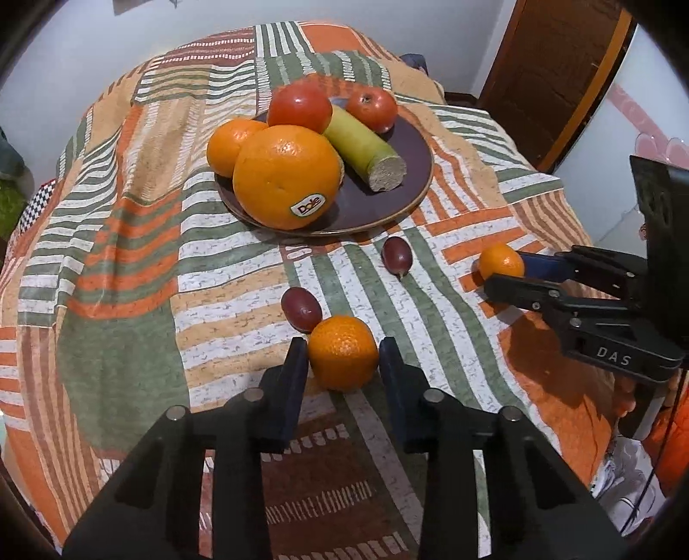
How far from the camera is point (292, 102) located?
145mm

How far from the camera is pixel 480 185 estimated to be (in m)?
0.226

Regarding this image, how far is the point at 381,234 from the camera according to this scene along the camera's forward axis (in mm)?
187

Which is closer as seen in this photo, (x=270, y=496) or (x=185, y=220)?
(x=270, y=496)

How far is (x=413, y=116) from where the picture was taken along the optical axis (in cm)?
26.7

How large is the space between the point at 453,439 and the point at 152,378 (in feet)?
0.548

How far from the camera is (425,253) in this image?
18.0cm

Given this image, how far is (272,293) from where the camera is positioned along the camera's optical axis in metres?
0.159

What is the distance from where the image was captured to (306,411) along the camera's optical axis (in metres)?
0.121

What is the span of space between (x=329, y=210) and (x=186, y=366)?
0.144 meters

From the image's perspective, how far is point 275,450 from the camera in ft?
0.208

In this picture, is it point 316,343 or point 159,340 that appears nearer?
point 316,343

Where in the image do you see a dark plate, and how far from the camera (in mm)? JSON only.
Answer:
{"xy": [414, 172], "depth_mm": 204}

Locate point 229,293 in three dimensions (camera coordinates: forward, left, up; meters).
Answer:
(0.157, 0.073, -0.010)

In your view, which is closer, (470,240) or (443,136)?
(470,240)

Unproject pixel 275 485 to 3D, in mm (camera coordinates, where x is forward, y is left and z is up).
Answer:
(99, 35, -104)

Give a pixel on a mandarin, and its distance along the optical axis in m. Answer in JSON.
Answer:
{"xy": [343, 351], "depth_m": 0.110}

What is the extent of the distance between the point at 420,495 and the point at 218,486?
0.347 feet

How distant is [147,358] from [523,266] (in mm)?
258

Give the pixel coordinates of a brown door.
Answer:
[556,65]
